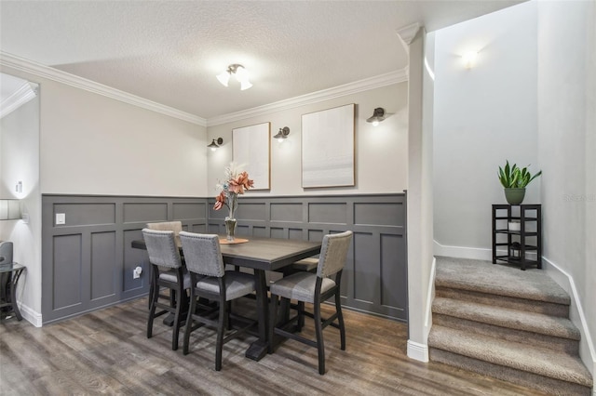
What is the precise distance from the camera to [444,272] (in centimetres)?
266

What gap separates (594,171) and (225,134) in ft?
13.3

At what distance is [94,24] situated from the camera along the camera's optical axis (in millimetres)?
2066

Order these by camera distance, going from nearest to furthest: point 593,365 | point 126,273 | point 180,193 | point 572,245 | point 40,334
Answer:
point 593,365 → point 572,245 → point 40,334 → point 126,273 → point 180,193

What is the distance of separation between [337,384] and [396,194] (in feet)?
6.03

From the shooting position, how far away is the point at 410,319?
2.18 m

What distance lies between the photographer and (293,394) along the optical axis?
1.76m

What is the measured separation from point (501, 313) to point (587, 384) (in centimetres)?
56

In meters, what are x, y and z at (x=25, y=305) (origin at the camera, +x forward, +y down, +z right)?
(2.91, 1.14, -2.89)

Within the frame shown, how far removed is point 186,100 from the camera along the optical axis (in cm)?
366

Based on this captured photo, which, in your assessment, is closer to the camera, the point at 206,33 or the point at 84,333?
the point at 206,33

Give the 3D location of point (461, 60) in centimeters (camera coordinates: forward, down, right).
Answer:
(335, -167, 199)

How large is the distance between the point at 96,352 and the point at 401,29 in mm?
3563

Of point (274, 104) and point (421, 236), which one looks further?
point (274, 104)

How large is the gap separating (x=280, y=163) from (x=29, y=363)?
119 inches

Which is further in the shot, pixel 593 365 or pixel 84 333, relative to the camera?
pixel 84 333

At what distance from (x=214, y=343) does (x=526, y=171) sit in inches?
143

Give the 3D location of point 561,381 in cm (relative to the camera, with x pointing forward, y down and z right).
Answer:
(173, 116, 165)

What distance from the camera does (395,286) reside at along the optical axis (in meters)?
2.89

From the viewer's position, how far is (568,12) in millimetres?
2201

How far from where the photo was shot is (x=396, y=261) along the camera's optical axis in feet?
9.50

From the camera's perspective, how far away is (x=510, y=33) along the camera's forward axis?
3.10 m

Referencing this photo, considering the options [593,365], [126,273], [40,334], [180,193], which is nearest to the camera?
[593,365]
